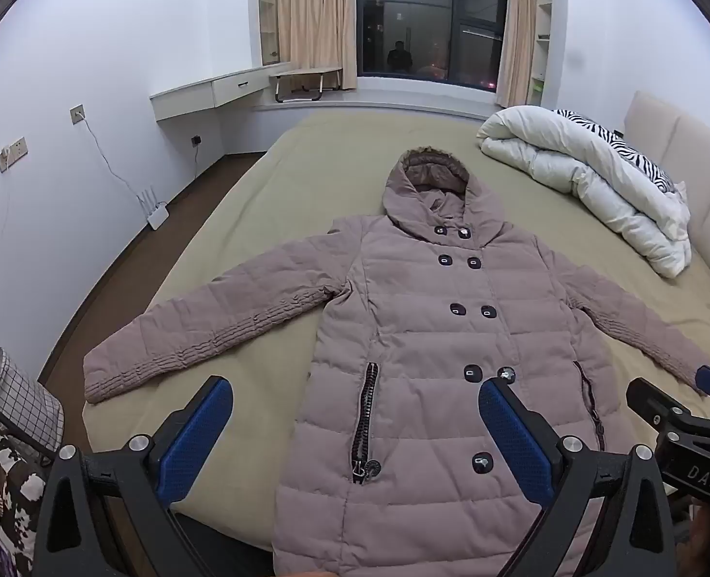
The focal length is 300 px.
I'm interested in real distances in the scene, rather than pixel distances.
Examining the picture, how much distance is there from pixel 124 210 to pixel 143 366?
1.60m

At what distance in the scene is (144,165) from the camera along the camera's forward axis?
56.55 inches

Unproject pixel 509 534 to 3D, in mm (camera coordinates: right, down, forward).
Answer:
(168, 265, 209)

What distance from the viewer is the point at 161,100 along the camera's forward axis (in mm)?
1281

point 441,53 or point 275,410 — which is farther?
point 441,53

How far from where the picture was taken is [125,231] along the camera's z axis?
4.711ft

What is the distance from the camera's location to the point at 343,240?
544 mm

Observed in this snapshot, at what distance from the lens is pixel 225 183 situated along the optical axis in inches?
82.32

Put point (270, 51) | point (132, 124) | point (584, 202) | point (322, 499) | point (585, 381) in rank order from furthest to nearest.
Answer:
1. point (270, 51)
2. point (132, 124)
3. point (584, 202)
4. point (585, 381)
5. point (322, 499)

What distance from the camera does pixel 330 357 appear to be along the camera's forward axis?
375mm

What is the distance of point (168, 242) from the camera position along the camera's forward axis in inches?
62.51

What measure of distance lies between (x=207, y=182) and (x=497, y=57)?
134.37 inches

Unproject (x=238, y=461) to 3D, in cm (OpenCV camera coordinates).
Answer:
(-13.7, 20.2, 29.0)

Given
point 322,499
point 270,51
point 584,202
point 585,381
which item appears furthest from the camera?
point 270,51

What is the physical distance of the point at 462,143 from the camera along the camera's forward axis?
1152 millimetres

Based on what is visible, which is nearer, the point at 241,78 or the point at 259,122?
the point at 241,78

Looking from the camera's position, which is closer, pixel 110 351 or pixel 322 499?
pixel 322 499

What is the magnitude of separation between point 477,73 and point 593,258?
10.677 ft

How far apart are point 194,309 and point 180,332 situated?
47 millimetres

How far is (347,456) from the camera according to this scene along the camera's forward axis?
285mm

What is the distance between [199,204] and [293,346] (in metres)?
1.92

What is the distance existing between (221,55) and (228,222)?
202.7cm

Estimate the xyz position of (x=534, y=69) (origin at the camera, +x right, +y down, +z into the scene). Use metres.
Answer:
(2.014, -2.499, 2.245)
